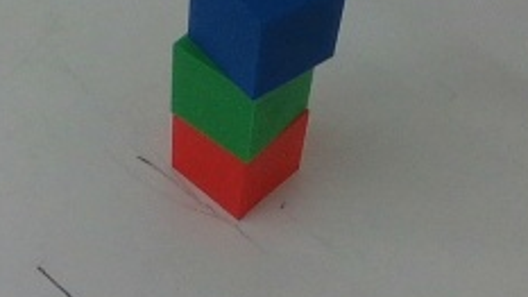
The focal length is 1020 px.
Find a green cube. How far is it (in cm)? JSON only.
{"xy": [243, 119], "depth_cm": 47.5}
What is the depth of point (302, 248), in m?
0.52
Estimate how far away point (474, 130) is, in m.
0.59
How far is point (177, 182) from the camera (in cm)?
54.6
